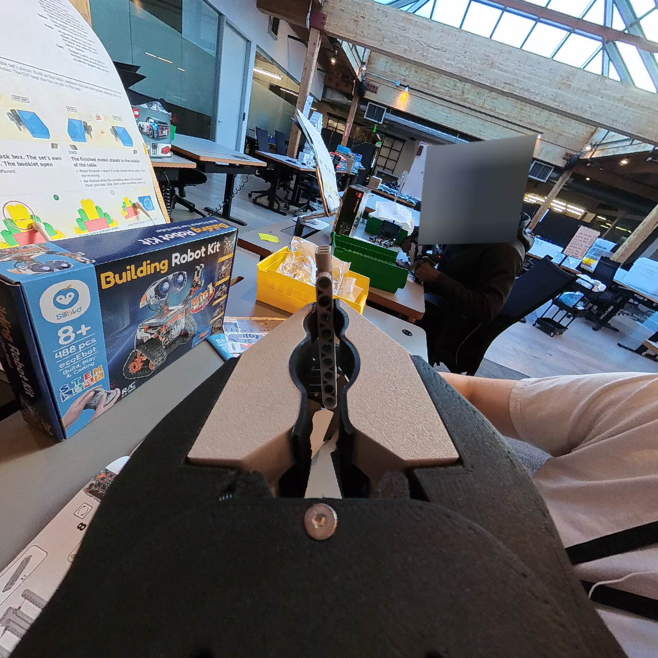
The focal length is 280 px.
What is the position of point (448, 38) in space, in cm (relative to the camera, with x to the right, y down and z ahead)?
(199.6, -486.1, 462.6)

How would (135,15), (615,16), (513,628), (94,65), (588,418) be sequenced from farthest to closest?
(615,16) > (135,15) > (94,65) > (588,418) > (513,628)

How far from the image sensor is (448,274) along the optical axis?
1.290 metres

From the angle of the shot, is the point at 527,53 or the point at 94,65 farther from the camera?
the point at 527,53

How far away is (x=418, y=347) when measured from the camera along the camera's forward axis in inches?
31.69

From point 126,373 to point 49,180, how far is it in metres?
0.252

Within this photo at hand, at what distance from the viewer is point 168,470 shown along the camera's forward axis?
0.204 feet

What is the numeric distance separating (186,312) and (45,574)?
0.320 meters

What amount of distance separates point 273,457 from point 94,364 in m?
0.371

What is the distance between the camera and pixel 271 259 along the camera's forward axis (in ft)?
2.516

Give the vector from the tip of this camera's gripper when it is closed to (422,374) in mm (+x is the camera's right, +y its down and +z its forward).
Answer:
(30, 29, -65)

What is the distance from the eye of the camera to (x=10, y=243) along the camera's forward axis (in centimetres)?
29.8

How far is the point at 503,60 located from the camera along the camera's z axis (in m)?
4.542

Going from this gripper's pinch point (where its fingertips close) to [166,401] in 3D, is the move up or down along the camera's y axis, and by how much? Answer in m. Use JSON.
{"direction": "down", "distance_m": 0.126}

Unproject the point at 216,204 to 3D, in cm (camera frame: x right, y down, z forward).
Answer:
(-155.1, -171.1, 380.3)

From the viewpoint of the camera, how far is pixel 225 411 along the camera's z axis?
0.249 ft

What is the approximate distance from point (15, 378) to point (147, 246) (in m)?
0.193

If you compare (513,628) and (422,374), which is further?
(422,374)

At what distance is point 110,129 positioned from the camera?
40.4 centimetres

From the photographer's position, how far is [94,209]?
0.387 m

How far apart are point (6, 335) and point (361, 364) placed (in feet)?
1.148

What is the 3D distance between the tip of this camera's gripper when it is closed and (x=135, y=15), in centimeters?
583.2

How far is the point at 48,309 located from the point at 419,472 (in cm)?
34.1

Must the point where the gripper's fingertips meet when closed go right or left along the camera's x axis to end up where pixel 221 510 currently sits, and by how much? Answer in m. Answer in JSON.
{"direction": "left", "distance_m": 0.020}

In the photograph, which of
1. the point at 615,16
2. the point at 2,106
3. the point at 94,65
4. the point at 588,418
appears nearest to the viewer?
the point at 2,106

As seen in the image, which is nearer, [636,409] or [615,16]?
[636,409]

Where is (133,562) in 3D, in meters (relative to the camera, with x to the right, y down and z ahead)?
(-0.032, 0.038, 0.045)
